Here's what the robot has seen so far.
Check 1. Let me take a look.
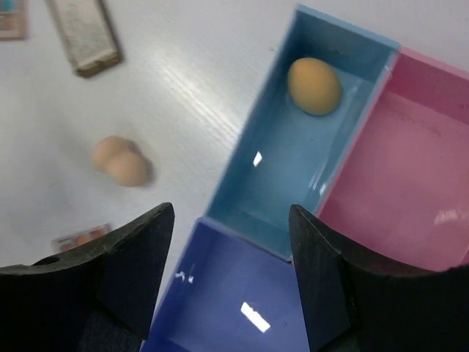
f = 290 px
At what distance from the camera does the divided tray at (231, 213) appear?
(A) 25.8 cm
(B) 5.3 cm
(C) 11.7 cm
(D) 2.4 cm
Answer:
A
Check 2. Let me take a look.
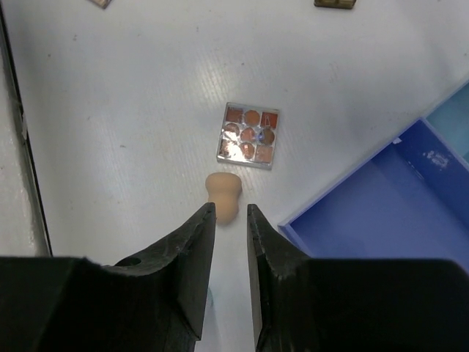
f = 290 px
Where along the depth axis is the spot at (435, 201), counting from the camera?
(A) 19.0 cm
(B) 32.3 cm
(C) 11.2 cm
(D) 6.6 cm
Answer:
B
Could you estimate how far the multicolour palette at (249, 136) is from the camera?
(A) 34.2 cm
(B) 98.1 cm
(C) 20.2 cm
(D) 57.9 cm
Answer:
A
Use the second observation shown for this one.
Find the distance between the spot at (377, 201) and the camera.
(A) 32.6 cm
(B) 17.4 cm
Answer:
A
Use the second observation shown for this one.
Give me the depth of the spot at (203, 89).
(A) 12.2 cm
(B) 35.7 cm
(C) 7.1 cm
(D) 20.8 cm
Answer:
B
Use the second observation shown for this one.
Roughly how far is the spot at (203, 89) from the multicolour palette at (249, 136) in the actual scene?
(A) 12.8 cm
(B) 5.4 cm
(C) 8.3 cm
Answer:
C
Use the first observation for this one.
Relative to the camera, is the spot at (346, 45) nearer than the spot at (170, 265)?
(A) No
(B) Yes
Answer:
B
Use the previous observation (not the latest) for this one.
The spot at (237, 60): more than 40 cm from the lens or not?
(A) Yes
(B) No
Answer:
B
